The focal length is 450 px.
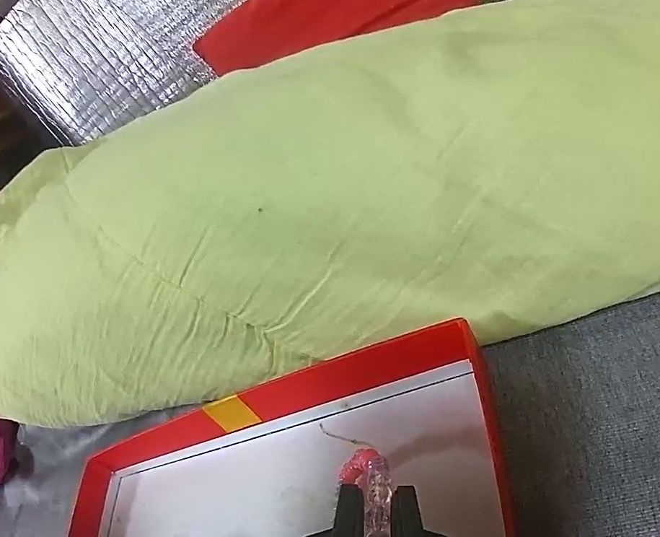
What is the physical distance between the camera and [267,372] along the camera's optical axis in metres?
0.216

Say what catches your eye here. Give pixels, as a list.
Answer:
- pale pink bracelet [375, 479]

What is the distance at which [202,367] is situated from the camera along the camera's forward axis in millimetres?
225

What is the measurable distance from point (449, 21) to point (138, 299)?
8.67 inches

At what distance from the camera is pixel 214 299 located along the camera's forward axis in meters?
0.201

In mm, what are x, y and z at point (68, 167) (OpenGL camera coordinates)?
(-274, 123, -407)

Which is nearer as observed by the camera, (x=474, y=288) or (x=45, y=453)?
(x=474, y=288)

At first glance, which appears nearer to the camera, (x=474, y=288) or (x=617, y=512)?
(x=617, y=512)

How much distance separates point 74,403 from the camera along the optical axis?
26.8cm

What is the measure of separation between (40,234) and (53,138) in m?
0.726

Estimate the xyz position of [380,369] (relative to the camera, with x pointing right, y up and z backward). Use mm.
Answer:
(21, -41, -178)

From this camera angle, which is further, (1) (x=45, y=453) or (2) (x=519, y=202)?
(1) (x=45, y=453)

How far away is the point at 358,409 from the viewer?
18.5 cm

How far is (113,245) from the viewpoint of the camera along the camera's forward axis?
0.685ft

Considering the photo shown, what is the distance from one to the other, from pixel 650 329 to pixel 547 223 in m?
0.062

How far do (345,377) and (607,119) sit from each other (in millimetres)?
146

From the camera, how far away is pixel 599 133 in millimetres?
129

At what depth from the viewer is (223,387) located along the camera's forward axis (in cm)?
23.0
